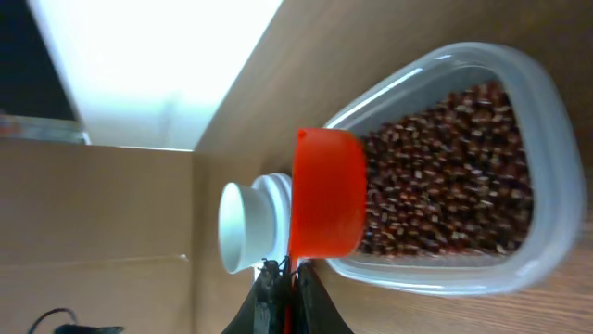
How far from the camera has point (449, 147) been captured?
175mm

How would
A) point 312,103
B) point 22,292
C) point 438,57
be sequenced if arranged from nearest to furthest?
point 438,57
point 312,103
point 22,292

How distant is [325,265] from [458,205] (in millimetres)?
215

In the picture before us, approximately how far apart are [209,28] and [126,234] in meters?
0.832

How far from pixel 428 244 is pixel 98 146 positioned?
48.23 inches

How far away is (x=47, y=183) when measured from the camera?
39.43 inches

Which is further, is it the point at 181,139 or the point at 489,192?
the point at 181,139

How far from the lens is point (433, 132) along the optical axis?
0.604 feet

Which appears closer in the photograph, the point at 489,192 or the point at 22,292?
the point at 489,192

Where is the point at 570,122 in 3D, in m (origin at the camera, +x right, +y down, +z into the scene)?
(0.148, -0.024, 0.159)

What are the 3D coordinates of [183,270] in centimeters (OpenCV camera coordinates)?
(-41.1, 38.8, 111.8)

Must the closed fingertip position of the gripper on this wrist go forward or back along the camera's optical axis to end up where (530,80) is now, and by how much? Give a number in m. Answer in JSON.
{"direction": "forward", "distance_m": 0.020}

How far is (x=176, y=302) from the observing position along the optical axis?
3.554ft

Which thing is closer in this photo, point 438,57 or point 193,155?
point 438,57

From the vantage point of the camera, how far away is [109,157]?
1.104 m

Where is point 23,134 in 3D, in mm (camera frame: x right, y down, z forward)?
(-936, -109, 1032)

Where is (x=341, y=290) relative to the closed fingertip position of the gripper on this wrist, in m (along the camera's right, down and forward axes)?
(0.051, 0.099, 0.229)

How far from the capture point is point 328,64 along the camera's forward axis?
0.372 meters

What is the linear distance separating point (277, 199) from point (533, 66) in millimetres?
307

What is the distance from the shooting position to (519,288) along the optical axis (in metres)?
0.116

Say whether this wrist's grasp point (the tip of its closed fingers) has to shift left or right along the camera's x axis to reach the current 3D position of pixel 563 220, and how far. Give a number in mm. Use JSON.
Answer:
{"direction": "right", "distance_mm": 94}

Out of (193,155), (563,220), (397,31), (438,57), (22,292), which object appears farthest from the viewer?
(193,155)

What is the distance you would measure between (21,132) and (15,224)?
0.320 meters

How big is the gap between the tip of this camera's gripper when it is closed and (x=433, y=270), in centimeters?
9.4

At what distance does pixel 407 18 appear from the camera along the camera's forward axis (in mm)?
264

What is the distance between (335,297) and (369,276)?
0.164m

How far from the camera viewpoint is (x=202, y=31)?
1.881 feet
